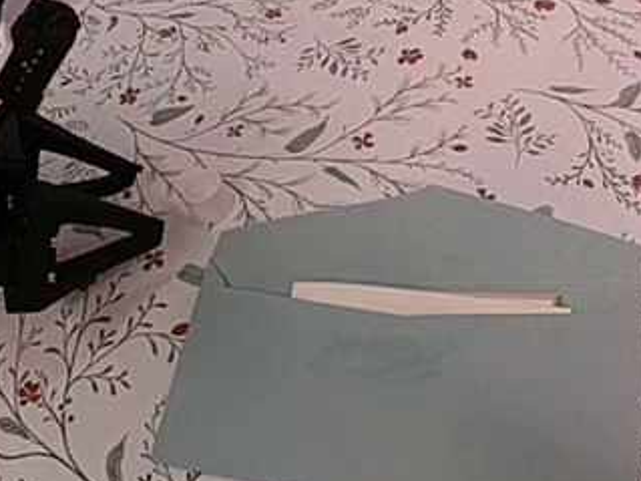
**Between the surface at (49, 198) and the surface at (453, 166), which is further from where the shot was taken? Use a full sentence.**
Comparing how far the surface at (453, 166) and the surface at (49, 198) are from the camera, the farther is the surface at (453, 166).

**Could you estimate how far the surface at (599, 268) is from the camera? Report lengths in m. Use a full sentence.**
The photo places the surface at (599, 268) at a depth of 0.302 m.

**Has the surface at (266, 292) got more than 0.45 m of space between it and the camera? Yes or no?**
no

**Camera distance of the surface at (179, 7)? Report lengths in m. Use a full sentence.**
The estimated depth of the surface at (179, 7) from the camera is 0.552 m.

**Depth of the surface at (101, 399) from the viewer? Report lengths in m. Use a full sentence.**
The range from the camera to the surface at (101, 399) is 0.337 m.

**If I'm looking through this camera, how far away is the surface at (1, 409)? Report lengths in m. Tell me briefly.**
The scene depth at the surface at (1, 409) is 0.347 m.

